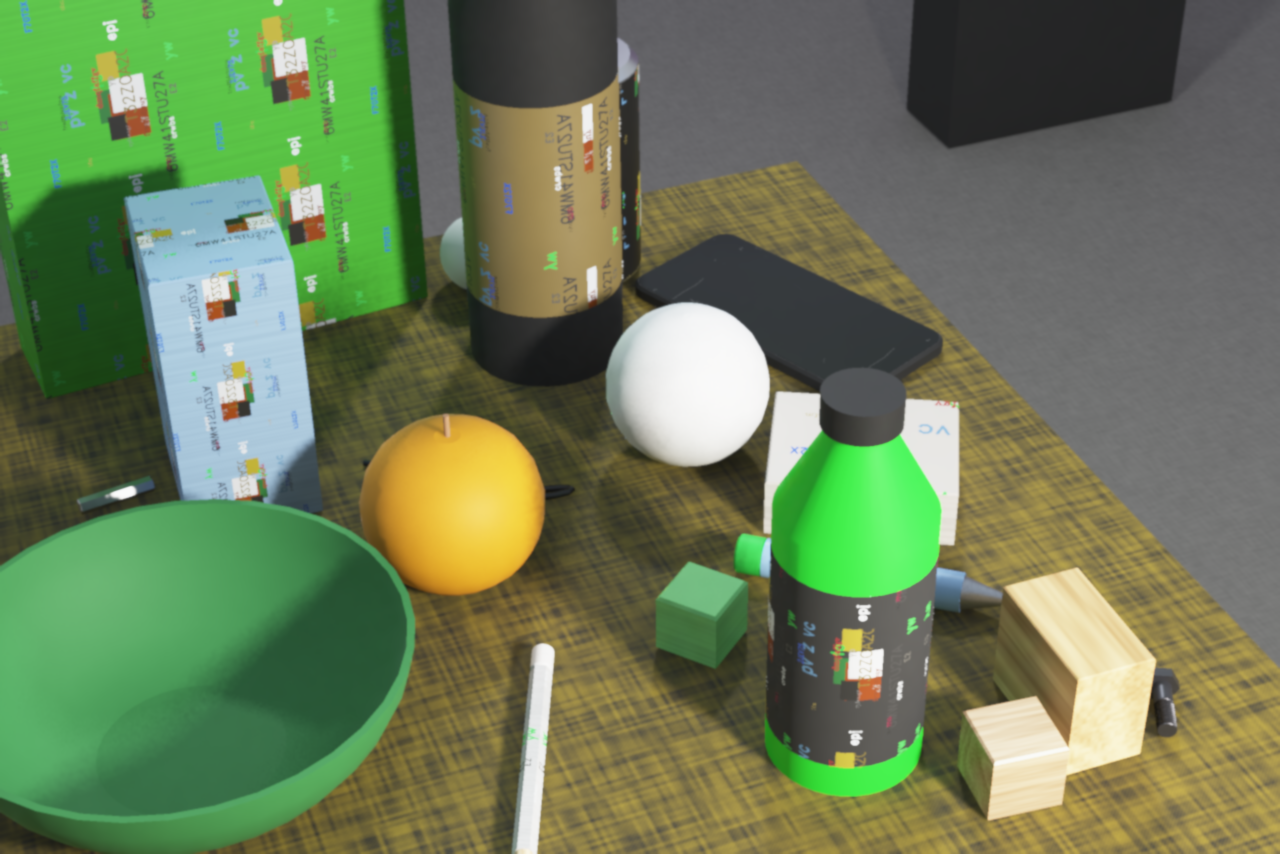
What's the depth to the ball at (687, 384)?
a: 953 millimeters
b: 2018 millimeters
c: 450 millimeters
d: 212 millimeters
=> a
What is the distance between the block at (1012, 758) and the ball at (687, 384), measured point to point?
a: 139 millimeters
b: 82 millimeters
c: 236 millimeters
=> c
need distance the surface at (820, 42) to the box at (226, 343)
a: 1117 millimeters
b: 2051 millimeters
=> b
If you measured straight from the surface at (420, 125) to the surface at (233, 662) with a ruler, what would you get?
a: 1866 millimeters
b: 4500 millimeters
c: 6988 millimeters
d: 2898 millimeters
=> a
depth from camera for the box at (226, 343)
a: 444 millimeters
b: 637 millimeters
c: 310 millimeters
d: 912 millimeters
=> d
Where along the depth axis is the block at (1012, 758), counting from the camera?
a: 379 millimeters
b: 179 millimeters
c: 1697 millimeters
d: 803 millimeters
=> d
